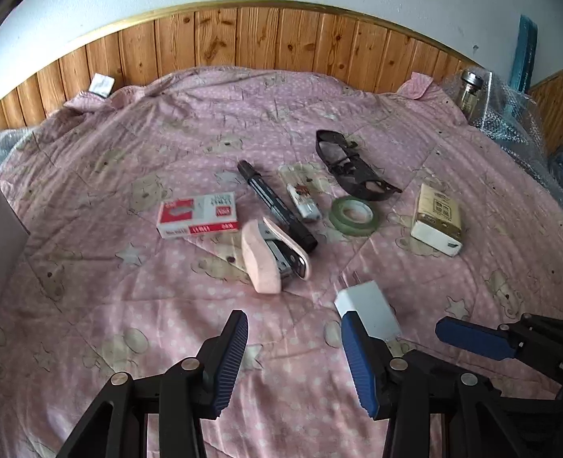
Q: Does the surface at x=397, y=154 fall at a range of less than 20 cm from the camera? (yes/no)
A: no
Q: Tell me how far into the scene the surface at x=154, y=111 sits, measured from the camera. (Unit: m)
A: It's 0.393 m away.
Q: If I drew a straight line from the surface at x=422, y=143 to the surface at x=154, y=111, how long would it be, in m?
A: They're about 0.504 m apart.
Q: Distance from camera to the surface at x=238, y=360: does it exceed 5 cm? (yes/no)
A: yes
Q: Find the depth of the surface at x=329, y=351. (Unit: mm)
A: It's about 143 mm away.
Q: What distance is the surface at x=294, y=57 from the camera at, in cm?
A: Its depth is about 49.1 cm.
